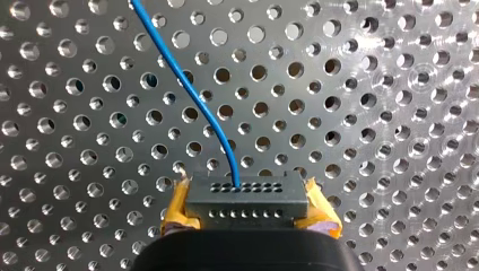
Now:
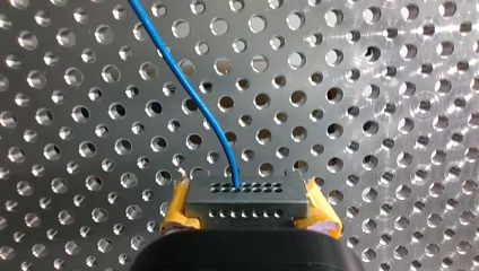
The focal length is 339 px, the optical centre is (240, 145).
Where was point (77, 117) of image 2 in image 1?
[78, 126]
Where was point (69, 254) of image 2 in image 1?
[71, 259]
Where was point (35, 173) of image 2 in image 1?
[37, 180]
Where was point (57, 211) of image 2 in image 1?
[59, 218]
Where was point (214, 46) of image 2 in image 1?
[213, 57]
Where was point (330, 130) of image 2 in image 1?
[328, 137]
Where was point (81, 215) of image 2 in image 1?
[83, 221]
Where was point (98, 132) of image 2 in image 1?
[100, 140]
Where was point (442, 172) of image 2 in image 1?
[437, 177]
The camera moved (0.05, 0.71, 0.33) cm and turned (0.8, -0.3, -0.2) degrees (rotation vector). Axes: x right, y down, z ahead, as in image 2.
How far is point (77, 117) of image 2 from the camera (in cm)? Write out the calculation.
Match in image 1: (78, 126)
Lens distortion: small
Corrected for the turn = (78, 126) rotated by (-0.8, 0.3, 0.2) degrees = (80, 130)
Parallax in y = 130 - 117 = 13 px
Pixels from centre = 130 - 145 = -15 px
Depth = (focal length × move down - pixels from centre × move ahead) / parallax = (339 × 0.71 - (-15) × 0.33) / 13 = (240.69 - (-4.95)) / 13 = 245.64 / 13 = 18.9 cm
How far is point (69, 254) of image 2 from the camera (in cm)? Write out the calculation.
Match in image 1: (71, 259)
Lens distortion: small
Corrected for the turn = (71, 259) rotated by (-0.8, 0.3, 0.2) degrees = (72, 263)
Parallax in y = 263 - 254 = 9 px, too small to triangulate
Depth ≈ 20.9 cm
